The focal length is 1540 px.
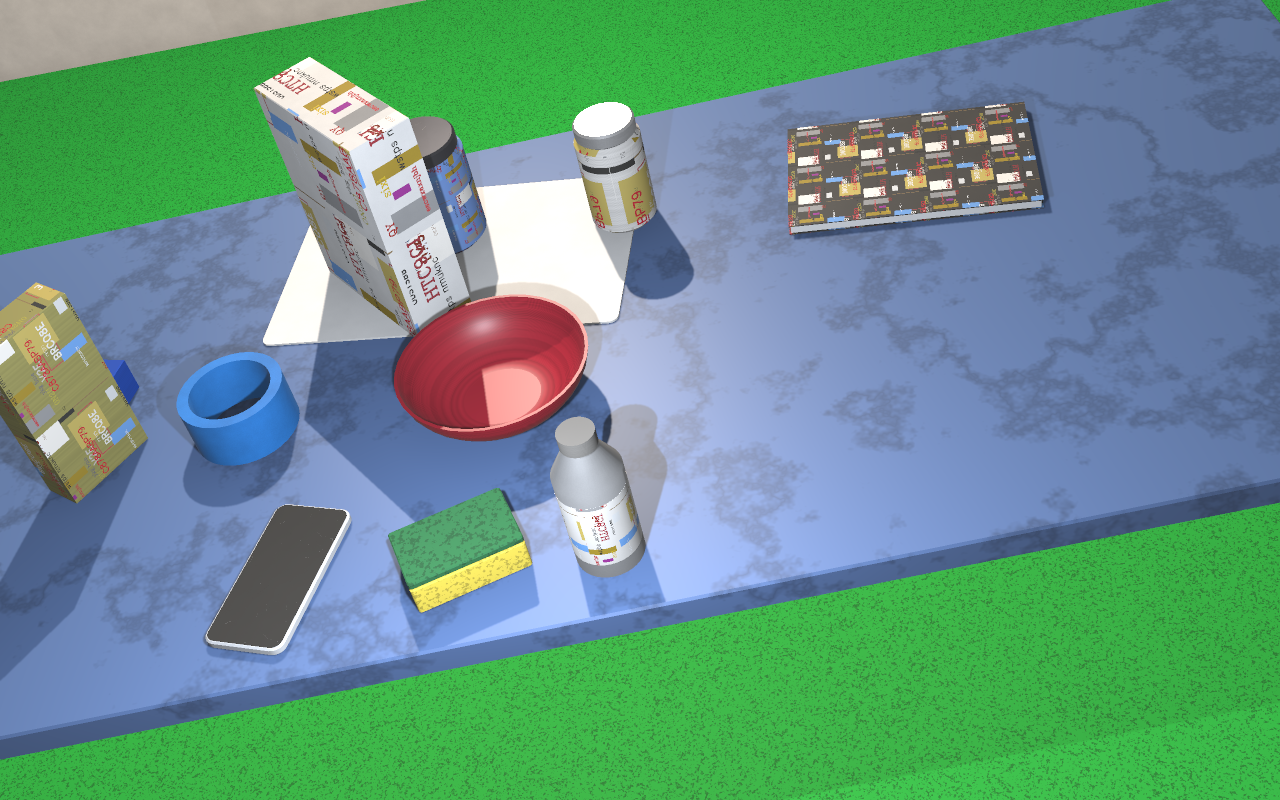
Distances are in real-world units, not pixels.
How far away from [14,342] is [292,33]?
108.32 inches

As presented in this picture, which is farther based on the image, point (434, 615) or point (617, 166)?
point (617, 166)

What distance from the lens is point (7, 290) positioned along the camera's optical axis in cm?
164.1

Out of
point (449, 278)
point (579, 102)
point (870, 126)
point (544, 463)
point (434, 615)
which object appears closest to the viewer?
point (434, 615)

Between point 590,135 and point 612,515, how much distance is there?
0.43 m

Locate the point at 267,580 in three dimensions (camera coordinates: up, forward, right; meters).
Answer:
(-0.147, 1.256, -0.303)

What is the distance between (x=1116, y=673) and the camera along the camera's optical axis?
2111 millimetres

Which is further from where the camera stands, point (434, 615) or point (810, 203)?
point (810, 203)

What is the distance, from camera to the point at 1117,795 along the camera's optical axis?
1.98m

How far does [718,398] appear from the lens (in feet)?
4.34

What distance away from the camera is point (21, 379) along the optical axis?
129.2 cm

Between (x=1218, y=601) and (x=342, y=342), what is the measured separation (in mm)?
1338

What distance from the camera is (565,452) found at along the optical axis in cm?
112.8

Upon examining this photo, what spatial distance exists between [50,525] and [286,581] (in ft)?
0.86

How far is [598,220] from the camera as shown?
1507mm

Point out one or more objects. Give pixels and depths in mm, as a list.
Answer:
- book (912,169): 1487 mm

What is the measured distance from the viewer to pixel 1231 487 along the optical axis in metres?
1.15

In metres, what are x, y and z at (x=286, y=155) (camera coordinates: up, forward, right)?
(0.229, 1.444, -0.331)
